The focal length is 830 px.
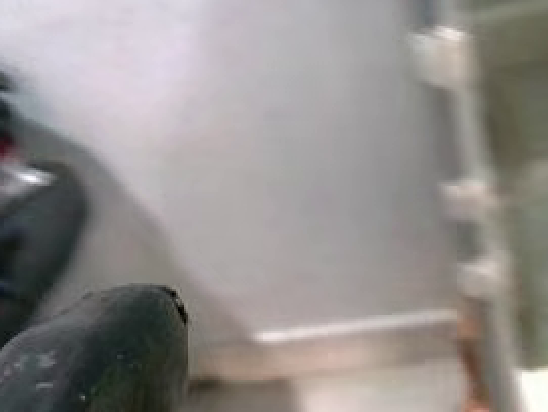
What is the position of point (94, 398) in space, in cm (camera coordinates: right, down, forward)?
(-1.5, 1.7, 7.3)

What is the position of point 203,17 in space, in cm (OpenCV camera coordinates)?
(-8.5, -23.5, 107.8)

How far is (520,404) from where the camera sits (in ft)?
2.555

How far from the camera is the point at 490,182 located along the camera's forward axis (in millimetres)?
681

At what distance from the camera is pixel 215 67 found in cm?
110.5

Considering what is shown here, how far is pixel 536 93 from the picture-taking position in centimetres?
87.8

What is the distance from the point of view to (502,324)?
736 mm

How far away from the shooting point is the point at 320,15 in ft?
3.431

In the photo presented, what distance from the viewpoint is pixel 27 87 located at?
3.841 feet

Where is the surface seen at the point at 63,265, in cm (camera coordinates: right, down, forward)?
(-23.7, 7.0, 98.1)

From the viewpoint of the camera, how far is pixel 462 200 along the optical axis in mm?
671

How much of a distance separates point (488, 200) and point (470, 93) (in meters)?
0.099

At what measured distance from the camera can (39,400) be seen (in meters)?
0.070

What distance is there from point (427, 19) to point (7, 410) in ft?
1.869

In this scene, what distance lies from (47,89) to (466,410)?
69.7cm
